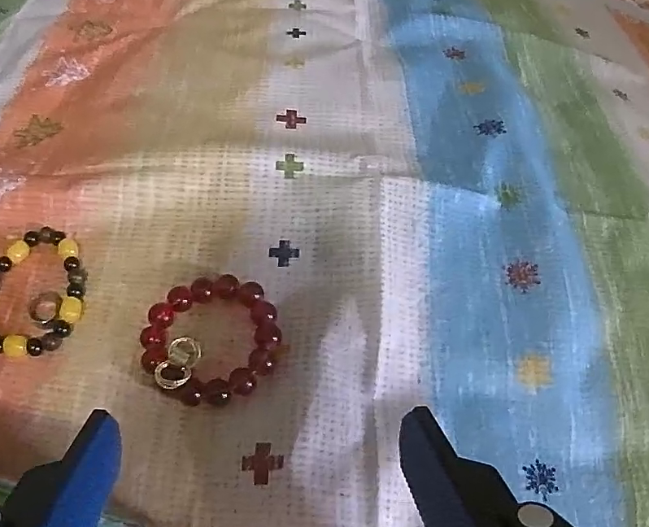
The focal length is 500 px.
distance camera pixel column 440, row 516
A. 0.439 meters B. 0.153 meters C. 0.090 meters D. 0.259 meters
C.
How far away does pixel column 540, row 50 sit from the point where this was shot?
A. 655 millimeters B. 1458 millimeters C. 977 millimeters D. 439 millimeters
D.
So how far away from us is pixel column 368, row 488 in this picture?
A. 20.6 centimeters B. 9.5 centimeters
A.
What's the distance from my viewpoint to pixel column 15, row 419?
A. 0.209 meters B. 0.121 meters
A.
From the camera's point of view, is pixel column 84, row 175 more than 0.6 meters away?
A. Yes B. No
B.
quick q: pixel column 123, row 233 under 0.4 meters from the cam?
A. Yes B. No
A.
